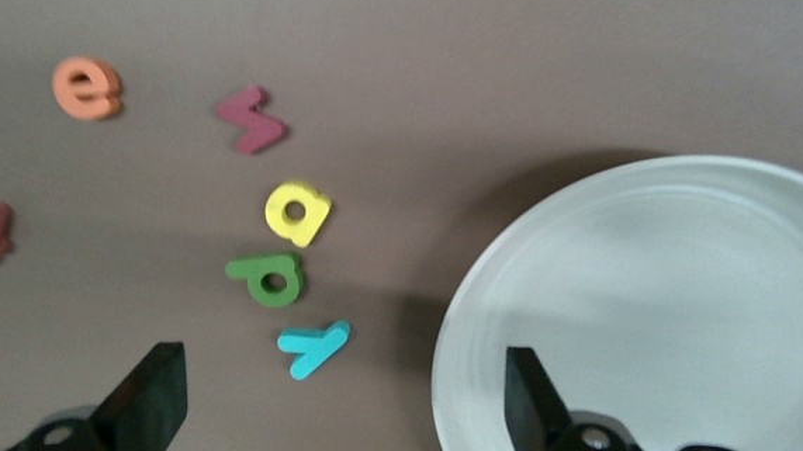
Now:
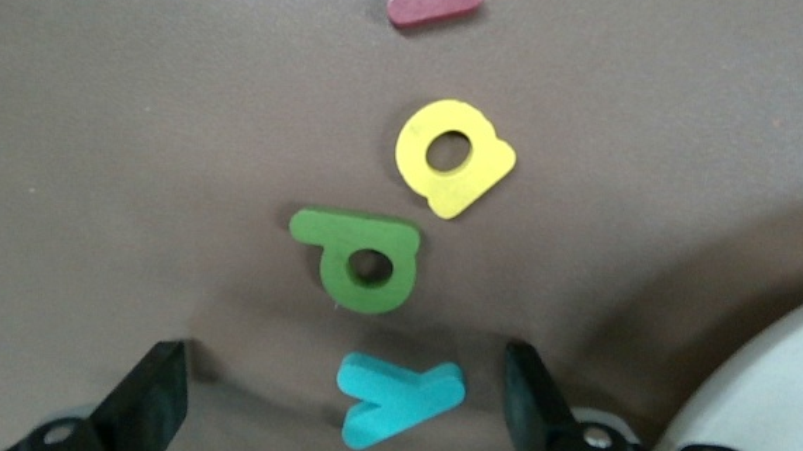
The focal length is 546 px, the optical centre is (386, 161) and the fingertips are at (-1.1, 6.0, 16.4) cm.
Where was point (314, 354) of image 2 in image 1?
[261, 334]
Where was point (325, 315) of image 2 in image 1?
[261, 312]
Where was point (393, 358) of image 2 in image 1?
[305, 325]
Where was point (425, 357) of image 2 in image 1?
[322, 320]
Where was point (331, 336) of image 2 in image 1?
[267, 322]
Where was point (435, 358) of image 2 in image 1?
[328, 320]
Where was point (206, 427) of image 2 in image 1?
[209, 387]
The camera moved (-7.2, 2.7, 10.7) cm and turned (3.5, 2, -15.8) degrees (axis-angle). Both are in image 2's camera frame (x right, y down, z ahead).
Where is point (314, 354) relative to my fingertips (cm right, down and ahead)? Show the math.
Same point in image 1: (261, 334)
Lens distortion: small
Without the rotation = (261, 334) rotated by (-3.5, -2, 15.8) degrees = (190, 328)
Parallax in x = 190 - 314 = -124 px
Pixels from centre = 190 - 386 = -196 px
Depth = (focal length × move right - pixels from centre × move ahead) / parallax = (546 × (-7.2) - (-196) × 10.7) / (-124) = (-3931.2 - (-2097.2)) / (-124) = -1834 / (-124) = 14.8 cm
Right of the camera = (x - centre x) × depth / focal length = (314 - 386) × 14.8 / 546 = -2.0 cm
Down from the camera = (y - centre y) × depth / focal length = (354 - 161) × 14.8 / 546 = 5.2 cm
From the fingertips = (right, down, depth) - fingertips = (-2.0, 5.2, 14.8) - (-1.1, 6.0, 16.4) = (-0.9, -0.8, -1.6) cm
If I closed now, would that point be between the fingertips? yes
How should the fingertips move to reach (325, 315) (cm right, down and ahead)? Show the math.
Same point in image 1: (261, 312)
Lens distortion: small
Without the rotation = (261, 312) rotated by (-3.5, -2, 15.8) degrees = (196, 306)
Parallax in x = 196 - 325 = -129 px
Pixels from centre = 196 - 386 = -190 px
Depth = (focal length × move right - pixels from centre × move ahead) / parallax = (546 × (-7.2) - (-190) × 10.7) / (-129) = (-3931.2 - (-2033)) / (-129) = -1898.2 / (-129) = 14.7 cm
Right of the camera = (x - centre x) × depth / focal length = (325 - 386) × 14.7 / 546 = -1.6 cm
Down from the camera = (y - centre y) × depth / focal length = (315 - 161) × 14.7 / 546 = 4.1 cm
From the fingertips = (right, down, depth) - fingertips = (-1.6, 4.1, 14.7) - (-1.1, 6.0, 16.4) = (-0.5, -1.9, -1.7) cm
If I closed now, would that point be between the fingertips? no
